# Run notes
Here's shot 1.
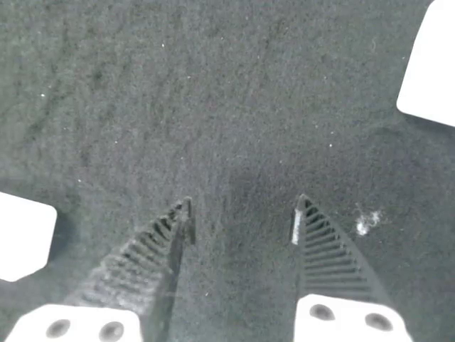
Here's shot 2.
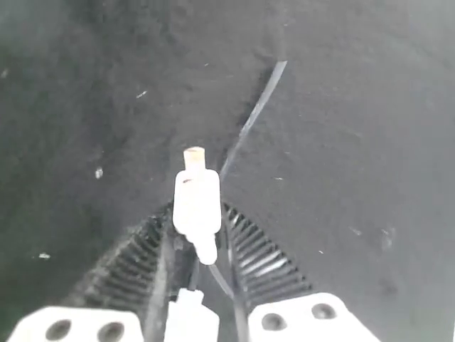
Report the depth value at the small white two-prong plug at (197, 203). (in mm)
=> About 113 mm from the camera.
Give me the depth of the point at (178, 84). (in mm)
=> Roughly 147 mm from the viewpoint.
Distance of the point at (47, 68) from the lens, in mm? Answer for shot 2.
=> The point at (47, 68) sits about 118 mm away.
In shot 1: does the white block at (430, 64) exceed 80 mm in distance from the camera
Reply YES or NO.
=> YES
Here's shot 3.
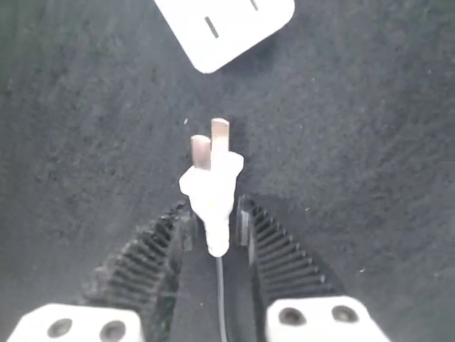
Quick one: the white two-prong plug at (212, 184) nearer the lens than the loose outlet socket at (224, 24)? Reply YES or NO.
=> NO
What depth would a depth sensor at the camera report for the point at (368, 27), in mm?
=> The camera is 103 mm from the point at (368, 27).
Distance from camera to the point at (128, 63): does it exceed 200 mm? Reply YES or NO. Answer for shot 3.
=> NO
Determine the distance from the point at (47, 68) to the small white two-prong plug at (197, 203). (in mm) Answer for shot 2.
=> Just about 74 mm.
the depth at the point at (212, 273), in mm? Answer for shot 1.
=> 145 mm, roughly.
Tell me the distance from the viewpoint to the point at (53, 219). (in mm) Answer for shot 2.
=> I'd estimate 124 mm.
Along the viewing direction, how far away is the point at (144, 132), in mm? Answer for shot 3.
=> 113 mm or so.
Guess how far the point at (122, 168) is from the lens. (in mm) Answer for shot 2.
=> The camera is 137 mm from the point at (122, 168).
